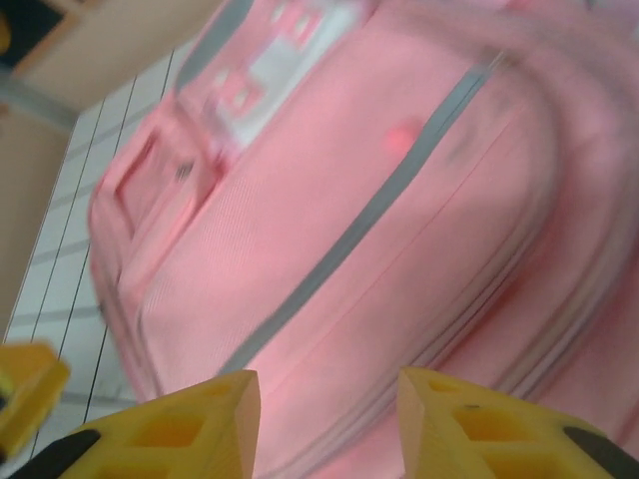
the surface at x=141, y=154 camera depth = 0.327 m
line length the surface at x=272, y=162 to the surface at x=344, y=69 = 0.063 m
more distant of the surface at x=87, y=159 / the surface at x=272, y=162 = the surface at x=87, y=159
